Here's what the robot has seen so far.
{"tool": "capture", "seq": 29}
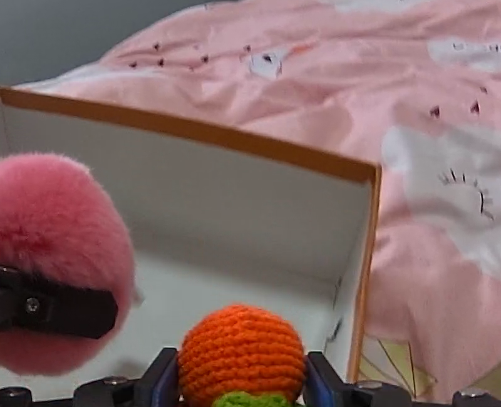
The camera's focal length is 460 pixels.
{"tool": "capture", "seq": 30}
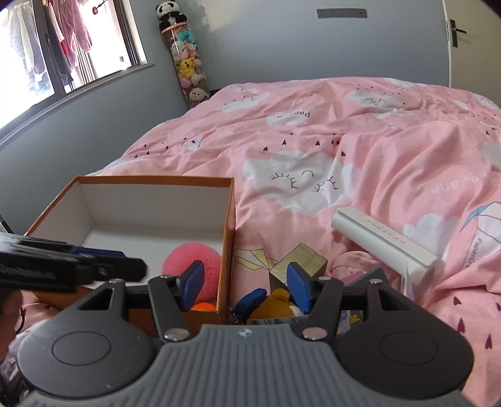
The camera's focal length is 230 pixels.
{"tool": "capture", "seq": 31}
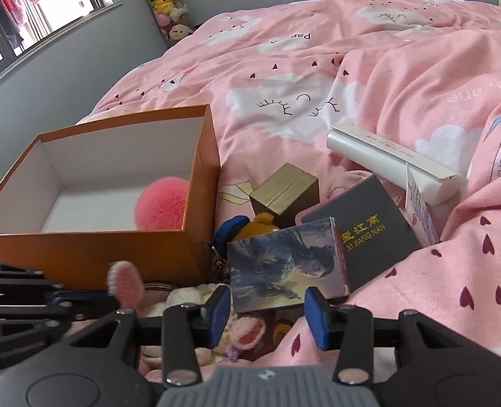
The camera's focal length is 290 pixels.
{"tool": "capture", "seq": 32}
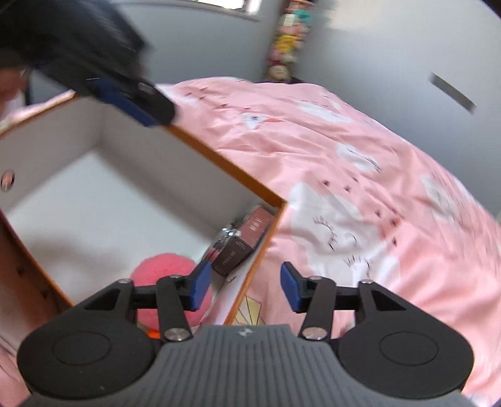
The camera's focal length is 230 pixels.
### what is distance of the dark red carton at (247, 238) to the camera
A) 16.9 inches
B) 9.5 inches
B) 9.5 inches

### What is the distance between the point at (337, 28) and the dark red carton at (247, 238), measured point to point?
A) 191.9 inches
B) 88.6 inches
B) 88.6 inches

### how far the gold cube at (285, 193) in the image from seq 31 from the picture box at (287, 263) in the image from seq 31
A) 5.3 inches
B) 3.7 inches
B) 3.7 inches

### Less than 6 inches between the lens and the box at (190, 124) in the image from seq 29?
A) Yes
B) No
B) No

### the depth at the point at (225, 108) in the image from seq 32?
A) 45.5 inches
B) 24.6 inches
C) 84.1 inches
B) 24.6 inches

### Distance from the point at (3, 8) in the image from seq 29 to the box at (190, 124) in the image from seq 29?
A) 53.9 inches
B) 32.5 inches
A) 53.9 inches

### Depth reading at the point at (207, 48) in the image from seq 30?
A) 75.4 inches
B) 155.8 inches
A) 75.4 inches

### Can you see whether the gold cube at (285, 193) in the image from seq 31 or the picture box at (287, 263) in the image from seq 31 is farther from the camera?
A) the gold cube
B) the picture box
A) the gold cube

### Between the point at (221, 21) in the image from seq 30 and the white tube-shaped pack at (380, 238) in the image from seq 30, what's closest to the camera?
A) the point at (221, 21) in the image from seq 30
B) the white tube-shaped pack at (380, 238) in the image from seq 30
B) the white tube-shaped pack at (380, 238) in the image from seq 30

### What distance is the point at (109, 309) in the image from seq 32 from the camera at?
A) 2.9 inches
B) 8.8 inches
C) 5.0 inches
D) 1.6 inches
A) 2.9 inches

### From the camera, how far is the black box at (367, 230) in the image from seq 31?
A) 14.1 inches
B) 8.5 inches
B) 8.5 inches

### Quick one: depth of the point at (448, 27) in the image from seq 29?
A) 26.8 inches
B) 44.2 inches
A) 26.8 inches

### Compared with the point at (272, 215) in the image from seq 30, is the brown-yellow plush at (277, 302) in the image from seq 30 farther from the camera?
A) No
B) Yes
A) No

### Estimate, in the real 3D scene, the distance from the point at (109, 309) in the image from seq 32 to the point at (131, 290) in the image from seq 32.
0.5 inches

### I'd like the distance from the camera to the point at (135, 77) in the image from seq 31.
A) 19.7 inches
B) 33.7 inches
B) 33.7 inches

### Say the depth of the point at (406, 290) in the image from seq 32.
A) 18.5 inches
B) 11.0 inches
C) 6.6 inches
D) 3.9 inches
B) 11.0 inches

